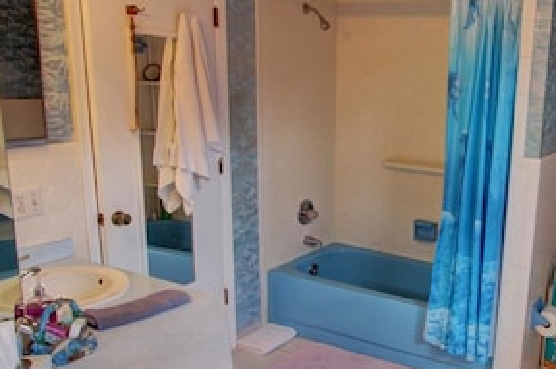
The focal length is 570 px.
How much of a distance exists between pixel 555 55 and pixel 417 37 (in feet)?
4.03

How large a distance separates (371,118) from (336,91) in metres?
0.32

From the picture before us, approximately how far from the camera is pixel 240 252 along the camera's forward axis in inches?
136

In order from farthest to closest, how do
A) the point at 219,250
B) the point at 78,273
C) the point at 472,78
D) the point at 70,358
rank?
the point at 219,250
the point at 472,78
the point at 78,273
the point at 70,358

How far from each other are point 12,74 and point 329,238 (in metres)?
2.31

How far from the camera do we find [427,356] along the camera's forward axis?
309 centimetres

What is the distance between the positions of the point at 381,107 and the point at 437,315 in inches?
59.2

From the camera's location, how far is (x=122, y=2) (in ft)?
8.89

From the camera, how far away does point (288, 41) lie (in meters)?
3.56

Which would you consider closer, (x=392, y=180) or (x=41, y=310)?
(x=41, y=310)

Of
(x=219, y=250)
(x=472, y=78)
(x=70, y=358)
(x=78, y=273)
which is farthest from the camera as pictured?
(x=219, y=250)

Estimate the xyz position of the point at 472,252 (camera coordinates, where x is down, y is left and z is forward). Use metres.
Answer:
(0.35, -1.01, 2.84)

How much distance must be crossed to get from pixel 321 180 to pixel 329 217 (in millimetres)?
296

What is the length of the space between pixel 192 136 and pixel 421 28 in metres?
1.67

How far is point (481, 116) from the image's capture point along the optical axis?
275 cm

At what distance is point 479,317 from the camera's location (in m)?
2.82

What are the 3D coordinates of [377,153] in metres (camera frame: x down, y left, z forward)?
(-0.21, -0.69, 3.89)

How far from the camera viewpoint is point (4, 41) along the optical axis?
7.67 ft

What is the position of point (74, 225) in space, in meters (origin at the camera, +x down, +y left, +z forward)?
(0.18, 0.81, 2.66)

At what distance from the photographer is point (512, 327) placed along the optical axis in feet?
8.82

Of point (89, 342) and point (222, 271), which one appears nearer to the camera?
point (89, 342)

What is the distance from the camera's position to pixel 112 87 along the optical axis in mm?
2718

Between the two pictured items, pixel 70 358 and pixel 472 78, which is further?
pixel 472 78
